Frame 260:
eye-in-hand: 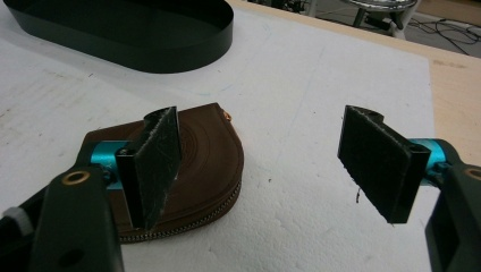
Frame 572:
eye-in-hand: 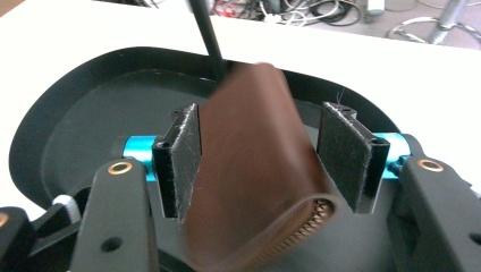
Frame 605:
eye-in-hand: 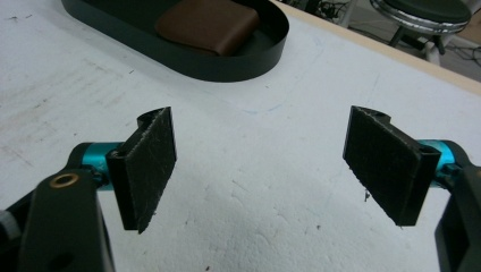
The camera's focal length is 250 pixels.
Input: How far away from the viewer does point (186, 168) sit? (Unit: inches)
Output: 7.0 inches
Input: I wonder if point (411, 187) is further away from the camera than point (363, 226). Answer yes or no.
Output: no
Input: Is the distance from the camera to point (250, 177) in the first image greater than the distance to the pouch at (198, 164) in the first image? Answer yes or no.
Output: yes
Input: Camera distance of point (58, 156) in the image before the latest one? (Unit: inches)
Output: 8.1 inches
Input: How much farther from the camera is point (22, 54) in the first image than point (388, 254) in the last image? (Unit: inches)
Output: 4.4 inches
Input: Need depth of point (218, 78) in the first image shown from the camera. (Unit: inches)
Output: 10.2 inches
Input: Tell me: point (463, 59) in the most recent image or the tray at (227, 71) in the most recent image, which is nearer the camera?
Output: the tray at (227, 71) in the most recent image
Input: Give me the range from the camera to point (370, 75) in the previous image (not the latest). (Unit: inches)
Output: 8.2 inches
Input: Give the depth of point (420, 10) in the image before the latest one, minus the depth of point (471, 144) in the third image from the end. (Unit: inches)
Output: 36.0 inches
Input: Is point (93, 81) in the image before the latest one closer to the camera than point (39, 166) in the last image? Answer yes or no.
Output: no
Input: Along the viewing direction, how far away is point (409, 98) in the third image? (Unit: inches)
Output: 10.5 inches
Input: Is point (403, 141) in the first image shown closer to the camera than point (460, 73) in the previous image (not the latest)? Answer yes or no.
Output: yes
